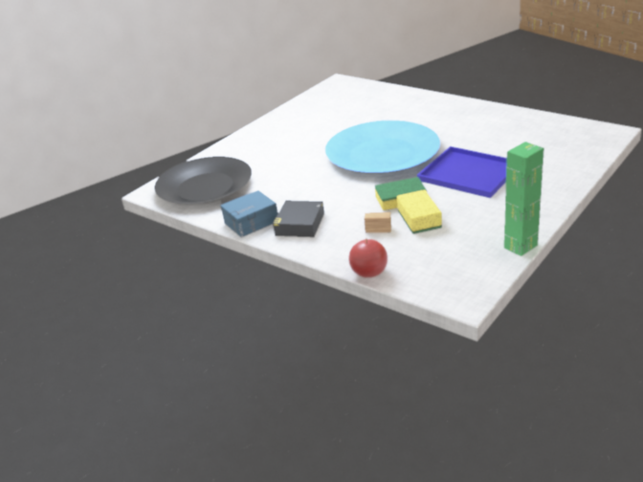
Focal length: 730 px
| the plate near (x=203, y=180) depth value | 5.1 ft |
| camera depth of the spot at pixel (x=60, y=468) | 6.9 ft |
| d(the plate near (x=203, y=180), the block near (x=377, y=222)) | 1.4 ft |
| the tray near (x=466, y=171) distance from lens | 4.8 ft |
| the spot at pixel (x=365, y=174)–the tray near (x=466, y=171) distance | 0.7 ft |
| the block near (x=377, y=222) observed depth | 4.3 ft |
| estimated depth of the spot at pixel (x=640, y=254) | 8.6 ft |
